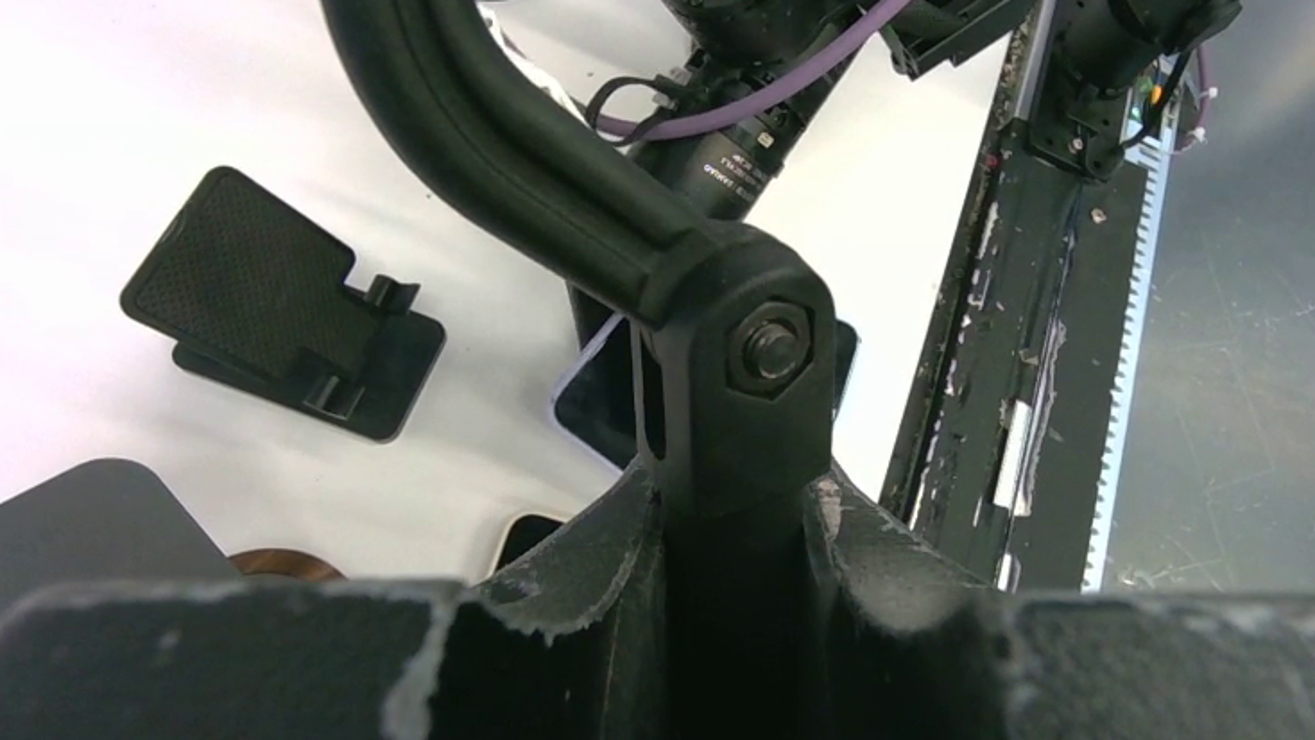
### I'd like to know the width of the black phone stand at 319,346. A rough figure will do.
14 cm

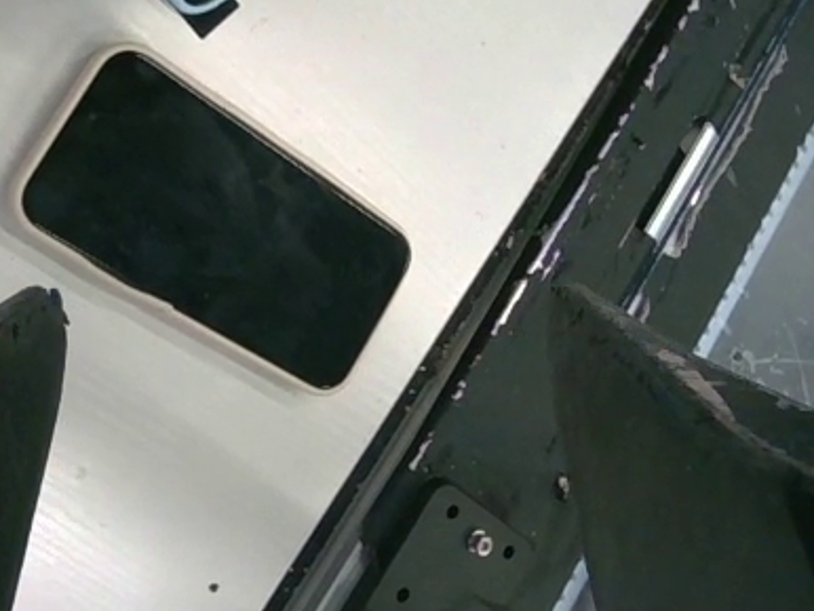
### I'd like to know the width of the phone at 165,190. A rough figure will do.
7 cm

